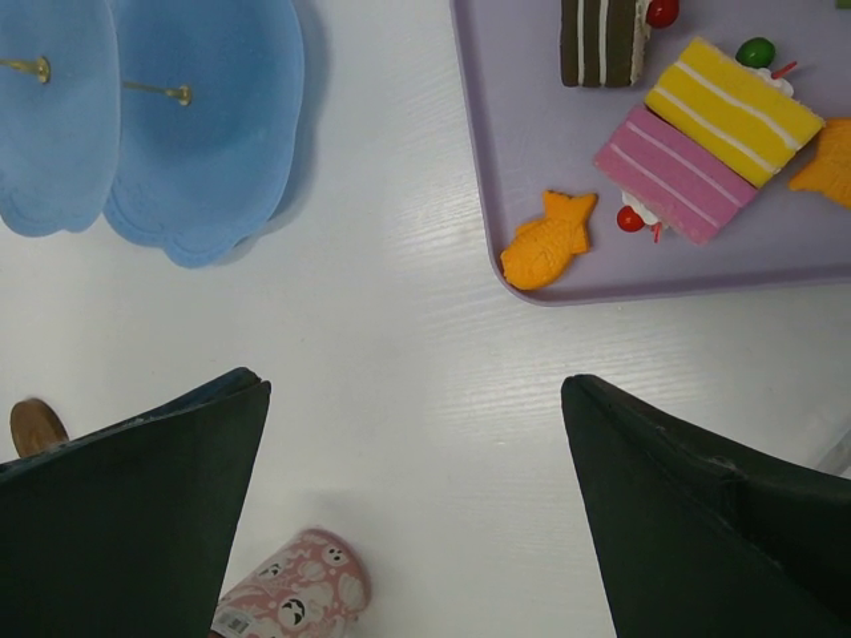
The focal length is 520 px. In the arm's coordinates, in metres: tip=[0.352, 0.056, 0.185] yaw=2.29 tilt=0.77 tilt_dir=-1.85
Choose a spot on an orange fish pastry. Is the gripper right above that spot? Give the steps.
Orange fish pastry: at (826, 176)
Spot straight below the gripper: (554, 285)
Offset right in the picture ≈ 0.116 m
Offset up in the picture ≈ 0.059 m
Picture right, in the arm's axes = (cos(yaw), sin(yaw)) = (cos(2.29), sin(2.29)) = (-0.659, 0.752)
Picture up, in the arm's axes = (-sin(yaw), cos(yaw)) = (-0.752, -0.659)
Move = offset right * picture right + offset up * picture up = 0.116 * (-0.659, 0.752) + 0.059 * (-0.752, -0.659) = (-0.121, 0.048) m
New position = tip + move = (0.352, 0.056) + (-0.121, 0.048) = (0.231, 0.104) m
Distance to move = sqrt((-0.121)^2 + 0.048^2) = 0.130 m
Lined up (within 0.02 m)? 0.130 >= 0.02, so no
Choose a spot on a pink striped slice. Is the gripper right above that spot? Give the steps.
Pink striped slice: at (648, 158)
Spot straight below the gripper: (554, 285)
Offset right in the picture ≈ 0.045 m
Offset up in the picture ≈ 0.066 m
Picture right, in the arm's axes = (cos(yaw), sin(yaw)) = (cos(2.29), sin(2.29)) = (-0.659, 0.752)
Picture up, in the arm's axes = (-sin(yaw), cos(yaw)) = (-0.752, -0.659)
Move = offset right * picture right + offset up * picture up = 0.045 * (-0.659, 0.752) + 0.066 * (-0.752, -0.659) = (-0.079, -0.010) m
New position = tip + move = (0.352, 0.056) + (-0.079, -0.010) = (0.273, 0.046) m
Distance to move = sqrt((-0.079)^2 + (-0.010)^2) = 0.080 m
Lined up (within 0.02 m)? 0.080 >= 0.02, so no
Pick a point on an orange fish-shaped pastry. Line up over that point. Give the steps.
Orange fish-shaped pastry: at (539, 255)
Spot straight below the gripper: (554, 285)
Offset right in the picture ≈ -0.007 m
Offset up in the picture ≈ 0.018 m
Picture right, in the arm's axes = (cos(yaw), sin(yaw)) = (cos(2.29), sin(2.29)) = (-0.659, 0.752)
Picture up, in the arm's axes = (-sin(yaw), cos(yaw)) = (-0.752, -0.659)
Move = offset right * picture right + offset up * picture up = -0.007 * (-0.659, 0.752) + 0.018 * (-0.752, -0.659) = (-0.009, -0.017) m
New position = tip + move = (0.352, 0.056) + (-0.009, -0.017) = (0.343, 0.039) m
Distance to move = sqrt((-0.009)^2 + (-0.017)^2) = 0.019 m
Lined up to begin with (within 0.02 m)? 0.019 < 0.02, so yes
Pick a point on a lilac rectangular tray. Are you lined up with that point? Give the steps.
Lilac rectangular tray: at (539, 132)
Spot straight below the gripper: (554, 285)
Offset right in the picture ≈ -0.015 m
Offset up in the picture ≈ 0.083 m
Picture right, in the arm's axes = (cos(yaw), sin(yaw)) = (cos(2.29), sin(2.29)) = (-0.659, 0.752)
Picture up, in the arm's axes = (-sin(yaw), cos(yaw)) = (-0.752, -0.659)
Move = offset right * picture right + offset up * picture up = -0.015 * (-0.659, 0.752) + 0.083 * (-0.752, -0.659) = (-0.053, -0.066) m
New position = tip + move = (0.352, 0.056) + (-0.053, -0.066) = (0.299, -0.010) m
Distance to move = sqrt((-0.053)^2 + (-0.066)^2) = 0.085 m
Lined up (within 0.02 m)? 0.085 >= 0.02, so no
